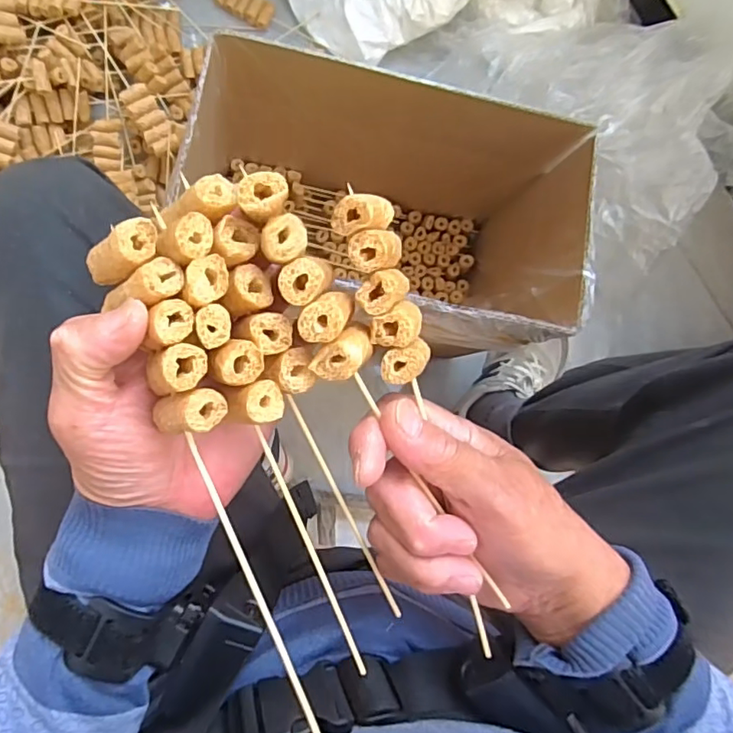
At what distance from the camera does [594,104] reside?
743 millimetres

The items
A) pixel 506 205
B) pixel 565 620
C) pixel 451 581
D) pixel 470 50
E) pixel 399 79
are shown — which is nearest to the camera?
pixel 451 581

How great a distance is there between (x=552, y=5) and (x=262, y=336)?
837mm

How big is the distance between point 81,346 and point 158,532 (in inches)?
3.85

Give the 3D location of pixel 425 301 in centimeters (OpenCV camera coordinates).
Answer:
(4.7, -6.1, 49.8)

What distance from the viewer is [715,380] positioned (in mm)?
418

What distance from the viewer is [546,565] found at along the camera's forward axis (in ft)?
0.844

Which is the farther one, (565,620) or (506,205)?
(506,205)

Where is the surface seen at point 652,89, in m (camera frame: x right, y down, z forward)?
(0.352, -0.356, 0.736)

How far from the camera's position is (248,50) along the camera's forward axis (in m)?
0.494

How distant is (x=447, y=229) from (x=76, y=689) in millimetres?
685

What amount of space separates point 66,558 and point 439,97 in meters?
0.495

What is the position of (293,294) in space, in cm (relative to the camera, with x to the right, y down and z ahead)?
(-3.2, -3.1, 22.5)

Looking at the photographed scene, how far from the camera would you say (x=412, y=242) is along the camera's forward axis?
2.584 ft

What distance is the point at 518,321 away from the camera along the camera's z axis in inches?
20.01

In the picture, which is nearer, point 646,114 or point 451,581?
point 451,581

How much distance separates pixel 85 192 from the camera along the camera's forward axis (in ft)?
1.124

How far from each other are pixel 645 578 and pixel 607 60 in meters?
0.698

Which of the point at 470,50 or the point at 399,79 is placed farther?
the point at 470,50

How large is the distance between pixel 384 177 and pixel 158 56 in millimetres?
356

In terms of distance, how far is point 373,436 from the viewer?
24.7cm

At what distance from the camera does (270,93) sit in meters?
0.568

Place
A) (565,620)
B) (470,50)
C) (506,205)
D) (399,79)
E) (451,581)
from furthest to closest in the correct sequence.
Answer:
(470,50) → (506,205) → (399,79) → (565,620) → (451,581)
